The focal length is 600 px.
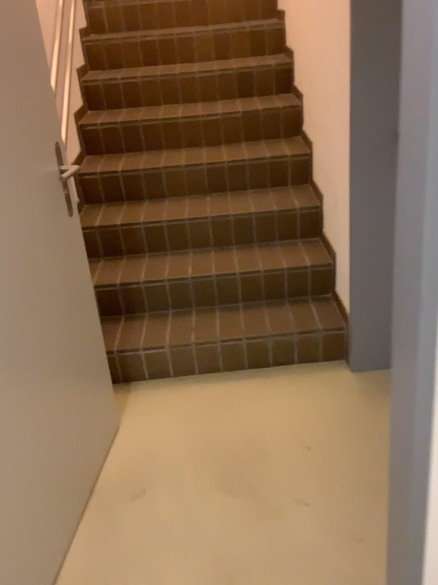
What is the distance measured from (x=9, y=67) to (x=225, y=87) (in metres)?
1.94

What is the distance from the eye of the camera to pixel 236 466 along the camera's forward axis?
2044 millimetres

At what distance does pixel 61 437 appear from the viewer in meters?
1.74

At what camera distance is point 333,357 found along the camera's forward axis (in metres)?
2.52

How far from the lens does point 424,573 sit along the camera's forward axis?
3.62 ft

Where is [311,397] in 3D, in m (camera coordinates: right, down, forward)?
(0.36, 0.40, 2.33)

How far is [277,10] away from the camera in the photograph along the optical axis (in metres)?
3.55

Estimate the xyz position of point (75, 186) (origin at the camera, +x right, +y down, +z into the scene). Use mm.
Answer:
(-712, -522, 2979)

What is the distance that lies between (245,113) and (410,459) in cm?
247

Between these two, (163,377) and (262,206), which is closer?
(163,377)

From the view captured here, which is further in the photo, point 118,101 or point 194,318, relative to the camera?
point 118,101

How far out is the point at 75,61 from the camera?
118 inches

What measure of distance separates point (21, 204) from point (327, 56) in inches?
52.2

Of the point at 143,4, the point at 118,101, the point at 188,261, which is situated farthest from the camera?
the point at 143,4

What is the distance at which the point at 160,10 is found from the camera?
3612 millimetres

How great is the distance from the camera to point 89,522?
188cm

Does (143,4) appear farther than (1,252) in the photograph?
Yes

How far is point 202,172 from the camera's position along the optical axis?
2.98 metres

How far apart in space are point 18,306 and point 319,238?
1.67m

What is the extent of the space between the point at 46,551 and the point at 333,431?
1008 mm

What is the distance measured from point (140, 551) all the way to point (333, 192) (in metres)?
1.50

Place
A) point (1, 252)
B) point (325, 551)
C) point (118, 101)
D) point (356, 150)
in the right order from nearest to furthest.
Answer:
point (1, 252)
point (325, 551)
point (356, 150)
point (118, 101)

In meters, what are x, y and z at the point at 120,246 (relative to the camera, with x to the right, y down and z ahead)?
(-0.46, -0.21, 2.82)
